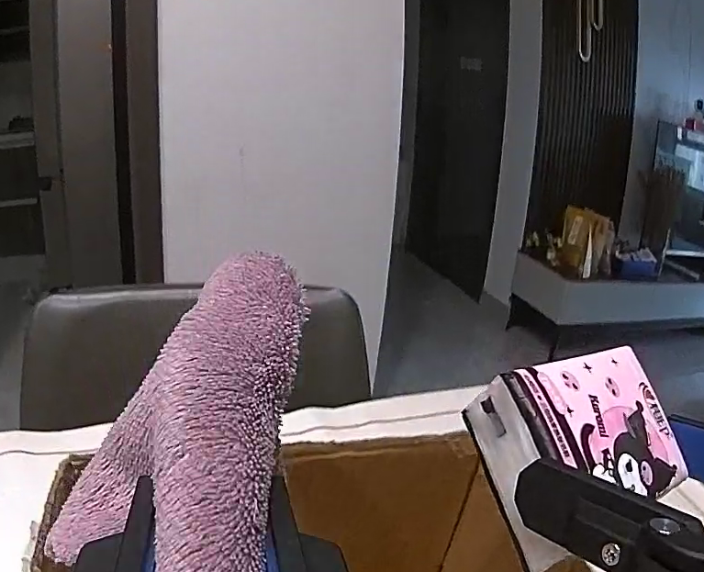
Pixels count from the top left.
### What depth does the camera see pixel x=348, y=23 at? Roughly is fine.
1.2 metres

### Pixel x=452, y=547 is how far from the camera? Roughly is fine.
0.3 metres

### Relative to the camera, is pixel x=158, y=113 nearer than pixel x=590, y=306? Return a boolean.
true

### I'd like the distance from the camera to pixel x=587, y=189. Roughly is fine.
2.6 metres

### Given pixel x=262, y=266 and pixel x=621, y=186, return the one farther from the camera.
pixel x=621, y=186

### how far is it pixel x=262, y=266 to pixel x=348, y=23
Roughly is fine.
1.3 metres

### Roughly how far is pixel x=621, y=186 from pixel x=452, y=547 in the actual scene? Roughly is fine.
2.8 metres

